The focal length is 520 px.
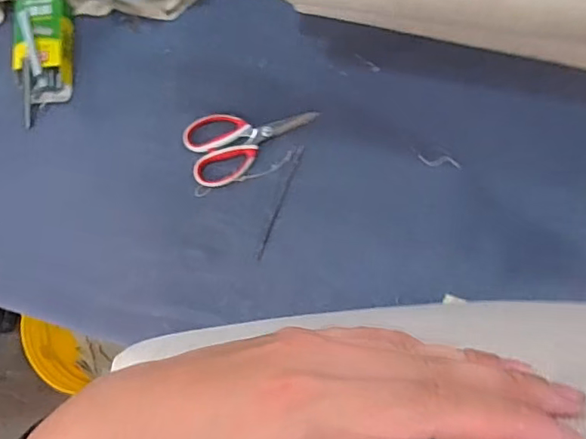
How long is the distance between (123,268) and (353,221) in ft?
1.136

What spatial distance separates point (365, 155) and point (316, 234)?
0.414 feet

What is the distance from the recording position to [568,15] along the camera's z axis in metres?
0.541

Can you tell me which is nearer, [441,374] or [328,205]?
[441,374]

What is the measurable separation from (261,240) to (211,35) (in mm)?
309

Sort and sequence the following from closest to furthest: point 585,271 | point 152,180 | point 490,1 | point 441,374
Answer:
point 441,374, point 490,1, point 585,271, point 152,180

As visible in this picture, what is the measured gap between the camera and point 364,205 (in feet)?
2.323

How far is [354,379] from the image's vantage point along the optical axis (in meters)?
0.179

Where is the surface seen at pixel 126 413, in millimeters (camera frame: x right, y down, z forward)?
(-68, 80, 203)

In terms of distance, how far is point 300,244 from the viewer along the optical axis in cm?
71.1

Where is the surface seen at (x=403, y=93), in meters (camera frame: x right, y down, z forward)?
(0.148, -0.168, 0.714)

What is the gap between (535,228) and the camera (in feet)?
2.241

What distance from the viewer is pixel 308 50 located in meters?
0.739

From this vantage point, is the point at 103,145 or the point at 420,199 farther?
the point at 103,145

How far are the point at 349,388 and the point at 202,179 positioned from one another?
585mm

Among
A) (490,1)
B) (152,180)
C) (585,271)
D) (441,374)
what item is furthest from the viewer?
(152,180)

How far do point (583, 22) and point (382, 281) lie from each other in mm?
363

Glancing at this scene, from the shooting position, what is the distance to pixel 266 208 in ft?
2.368

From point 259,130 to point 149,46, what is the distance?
0.213 metres

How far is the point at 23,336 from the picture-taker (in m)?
1.156

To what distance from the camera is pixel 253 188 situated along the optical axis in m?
0.726

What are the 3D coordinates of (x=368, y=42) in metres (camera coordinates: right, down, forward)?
(0.101, -0.240, 0.725)
